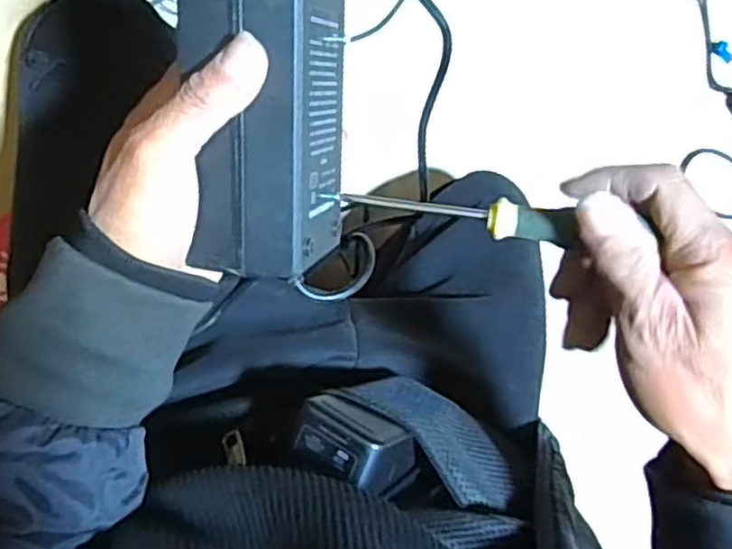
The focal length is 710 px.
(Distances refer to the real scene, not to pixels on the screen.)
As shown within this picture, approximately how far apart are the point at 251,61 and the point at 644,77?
79.0cm

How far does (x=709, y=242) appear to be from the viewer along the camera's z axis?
29.2 cm

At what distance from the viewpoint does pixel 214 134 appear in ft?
1.036

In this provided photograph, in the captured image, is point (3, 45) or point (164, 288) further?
point (3, 45)

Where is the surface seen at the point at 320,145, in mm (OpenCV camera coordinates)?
(-21, -62, 340)

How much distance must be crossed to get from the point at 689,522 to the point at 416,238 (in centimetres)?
41.4

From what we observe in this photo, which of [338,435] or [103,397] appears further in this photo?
[338,435]

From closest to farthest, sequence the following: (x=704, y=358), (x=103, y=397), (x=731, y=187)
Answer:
(x=704, y=358)
(x=103, y=397)
(x=731, y=187)

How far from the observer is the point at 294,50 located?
30.1 cm

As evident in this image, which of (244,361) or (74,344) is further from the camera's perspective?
(244,361)

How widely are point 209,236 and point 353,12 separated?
0.645 meters

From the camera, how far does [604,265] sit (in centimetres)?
29.7

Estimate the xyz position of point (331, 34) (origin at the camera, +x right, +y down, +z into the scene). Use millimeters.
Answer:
(-16, -114, 336)

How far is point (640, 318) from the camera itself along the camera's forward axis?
0.294 meters

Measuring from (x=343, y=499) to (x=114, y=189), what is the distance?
0.173 m

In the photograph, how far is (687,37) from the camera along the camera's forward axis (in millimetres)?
911

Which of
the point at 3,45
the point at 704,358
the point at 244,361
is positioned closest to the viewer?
the point at 704,358

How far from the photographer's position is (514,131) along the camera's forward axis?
997 millimetres

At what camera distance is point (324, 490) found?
0.344 meters

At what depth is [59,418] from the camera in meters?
0.312

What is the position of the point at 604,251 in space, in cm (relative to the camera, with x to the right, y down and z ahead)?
(10.1, -1.0, 29.6)

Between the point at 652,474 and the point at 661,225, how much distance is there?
12.8cm

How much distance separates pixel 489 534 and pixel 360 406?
9.9 centimetres
